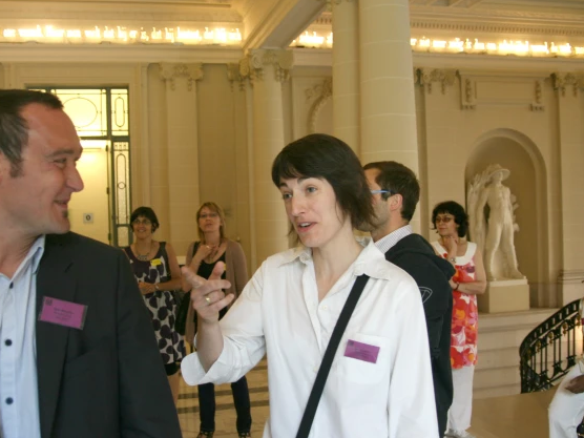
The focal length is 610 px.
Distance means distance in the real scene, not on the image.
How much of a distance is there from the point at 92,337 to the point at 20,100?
0.61 metres

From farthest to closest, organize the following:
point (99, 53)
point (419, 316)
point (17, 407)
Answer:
point (99, 53) > point (419, 316) > point (17, 407)

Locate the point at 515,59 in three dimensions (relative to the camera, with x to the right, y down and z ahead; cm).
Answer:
(465, -334, 1320)

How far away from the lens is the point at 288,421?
179 centimetres

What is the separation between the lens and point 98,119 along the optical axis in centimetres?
1160

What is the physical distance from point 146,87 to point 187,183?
6.50 ft

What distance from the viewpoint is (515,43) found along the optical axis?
1330 centimetres

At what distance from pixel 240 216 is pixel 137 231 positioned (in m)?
6.79

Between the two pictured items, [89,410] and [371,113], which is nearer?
[89,410]

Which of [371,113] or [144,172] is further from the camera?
[144,172]

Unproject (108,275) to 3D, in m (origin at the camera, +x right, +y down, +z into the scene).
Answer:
(-0.47, 0.15, 1.54)

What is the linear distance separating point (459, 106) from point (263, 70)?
4.52 m

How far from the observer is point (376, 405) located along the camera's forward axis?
1.74 metres

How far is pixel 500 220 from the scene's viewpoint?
12.4 m

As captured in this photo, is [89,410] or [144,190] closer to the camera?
[89,410]

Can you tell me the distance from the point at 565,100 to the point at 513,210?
2684 millimetres

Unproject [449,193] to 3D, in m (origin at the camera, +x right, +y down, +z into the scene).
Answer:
(3.17, -0.51, 12.70)

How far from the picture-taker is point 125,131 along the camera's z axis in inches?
460

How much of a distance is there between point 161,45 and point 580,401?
9465mm

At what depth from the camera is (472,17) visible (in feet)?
41.7

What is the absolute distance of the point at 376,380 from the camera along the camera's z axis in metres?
1.73

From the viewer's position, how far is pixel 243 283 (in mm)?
5031

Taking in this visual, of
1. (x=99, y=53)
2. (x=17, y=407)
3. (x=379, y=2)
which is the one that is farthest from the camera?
(x=99, y=53)
